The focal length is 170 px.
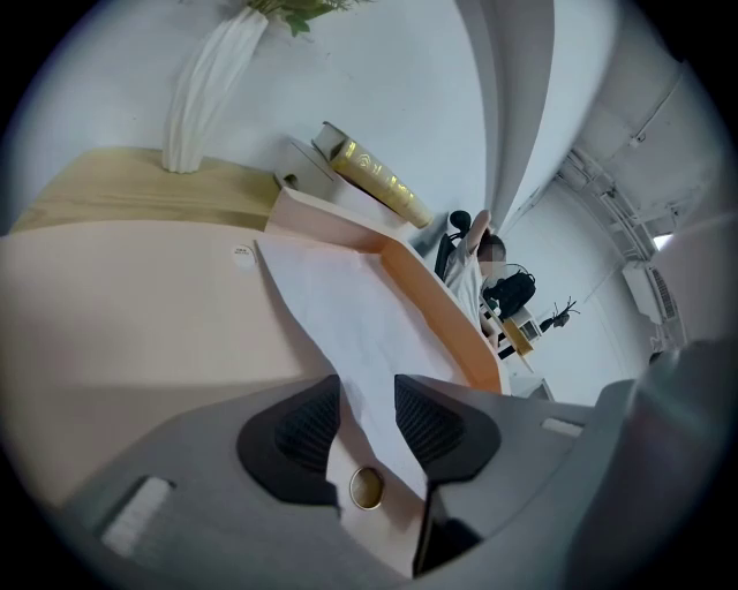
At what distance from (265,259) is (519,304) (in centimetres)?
189.6

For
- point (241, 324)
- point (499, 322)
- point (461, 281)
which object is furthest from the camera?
point (499, 322)

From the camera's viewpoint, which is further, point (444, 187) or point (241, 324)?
point (444, 187)

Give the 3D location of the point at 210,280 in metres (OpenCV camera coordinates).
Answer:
(-0.123, -0.010, 0.106)

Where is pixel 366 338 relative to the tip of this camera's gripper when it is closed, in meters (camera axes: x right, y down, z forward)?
(-0.012, -0.010, 0.053)

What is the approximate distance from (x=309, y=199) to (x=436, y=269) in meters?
0.855

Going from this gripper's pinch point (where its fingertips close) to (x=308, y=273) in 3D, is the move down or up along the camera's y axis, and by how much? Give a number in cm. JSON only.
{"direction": "up", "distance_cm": 7.4}

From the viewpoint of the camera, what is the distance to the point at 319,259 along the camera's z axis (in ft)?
0.654

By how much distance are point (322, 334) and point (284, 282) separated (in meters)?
0.060

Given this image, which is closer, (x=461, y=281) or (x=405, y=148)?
(x=405, y=148)

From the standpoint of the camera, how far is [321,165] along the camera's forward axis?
7.74 inches

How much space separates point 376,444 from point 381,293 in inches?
6.84

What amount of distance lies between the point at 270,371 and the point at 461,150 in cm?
86.7

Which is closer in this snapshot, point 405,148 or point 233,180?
point 233,180

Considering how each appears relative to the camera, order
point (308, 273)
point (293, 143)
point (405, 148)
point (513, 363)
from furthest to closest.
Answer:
point (513, 363)
point (405, 148)
point (293, 143)
point (308, 273)

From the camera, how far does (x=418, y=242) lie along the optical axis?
3.449 feet

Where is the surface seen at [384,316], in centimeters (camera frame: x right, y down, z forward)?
(1.6, 2.5, 19.2)

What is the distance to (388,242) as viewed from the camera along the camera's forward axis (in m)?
0.260

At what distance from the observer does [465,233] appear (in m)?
0.976

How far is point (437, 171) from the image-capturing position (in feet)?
1.862

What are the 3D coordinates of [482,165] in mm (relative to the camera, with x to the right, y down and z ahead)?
(592, -679, 695)

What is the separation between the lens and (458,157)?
55.2 cm

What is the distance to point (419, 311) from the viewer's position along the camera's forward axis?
263 mm

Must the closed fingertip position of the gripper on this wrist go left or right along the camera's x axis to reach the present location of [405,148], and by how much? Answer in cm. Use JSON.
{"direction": "right", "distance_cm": 9.2}

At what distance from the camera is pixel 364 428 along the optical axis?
12.1cm

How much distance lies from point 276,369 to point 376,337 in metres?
0.092

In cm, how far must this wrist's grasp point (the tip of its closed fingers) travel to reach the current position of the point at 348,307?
8.8
